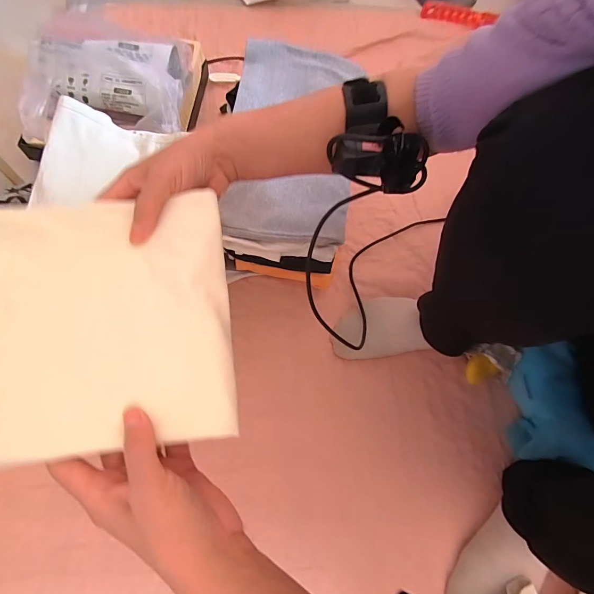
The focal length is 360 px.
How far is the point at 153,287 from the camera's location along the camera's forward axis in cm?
27.2

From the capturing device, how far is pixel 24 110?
0.492m

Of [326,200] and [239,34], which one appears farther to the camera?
[239,34]

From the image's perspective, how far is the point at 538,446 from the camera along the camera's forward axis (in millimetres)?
486

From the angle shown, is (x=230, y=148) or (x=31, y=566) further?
(x=31, y=566)

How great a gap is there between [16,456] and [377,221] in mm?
571

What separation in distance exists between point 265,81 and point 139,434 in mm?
519

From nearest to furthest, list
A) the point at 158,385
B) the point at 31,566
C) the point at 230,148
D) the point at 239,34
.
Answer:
the point at 158,385, the point at 230,148, the point at 31,566, the point at 239,34

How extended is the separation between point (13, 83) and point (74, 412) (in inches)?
32.79

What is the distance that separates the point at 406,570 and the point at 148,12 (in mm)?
1085

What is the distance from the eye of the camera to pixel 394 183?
1.108 ft

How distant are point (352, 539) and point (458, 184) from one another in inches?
22.06

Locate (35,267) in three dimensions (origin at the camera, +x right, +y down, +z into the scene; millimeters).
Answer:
(-209, -23, 268)

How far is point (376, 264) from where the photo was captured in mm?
610

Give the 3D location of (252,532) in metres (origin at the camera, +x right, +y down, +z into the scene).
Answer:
(-0.060, 0.309, 0.456)

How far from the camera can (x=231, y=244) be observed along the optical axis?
454 millimetres

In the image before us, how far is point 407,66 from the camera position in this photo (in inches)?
30.19

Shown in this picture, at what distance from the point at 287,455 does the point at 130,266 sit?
0.354 m

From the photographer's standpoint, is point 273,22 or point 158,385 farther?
point 273,22

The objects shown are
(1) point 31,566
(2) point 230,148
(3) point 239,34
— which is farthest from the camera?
(3) point 239,34

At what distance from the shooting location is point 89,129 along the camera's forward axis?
0.462m

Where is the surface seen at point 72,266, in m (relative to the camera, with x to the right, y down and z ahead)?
(-0.180, -0.023, 0.271)

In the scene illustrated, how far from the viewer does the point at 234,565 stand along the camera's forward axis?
0.658 feet
